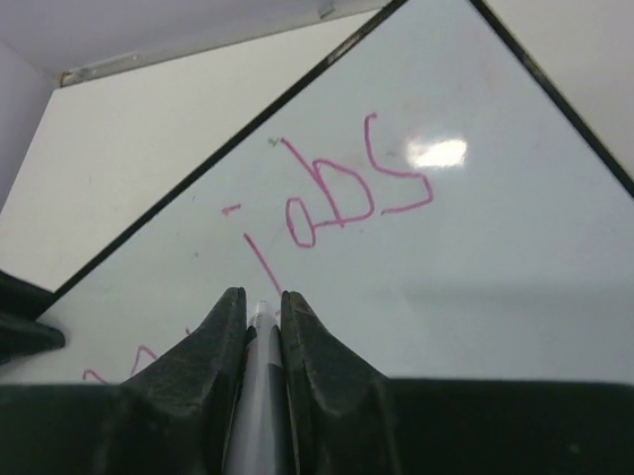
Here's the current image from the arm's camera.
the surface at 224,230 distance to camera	272 mm
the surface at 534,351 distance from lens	251 mm
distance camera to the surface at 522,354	252 mm
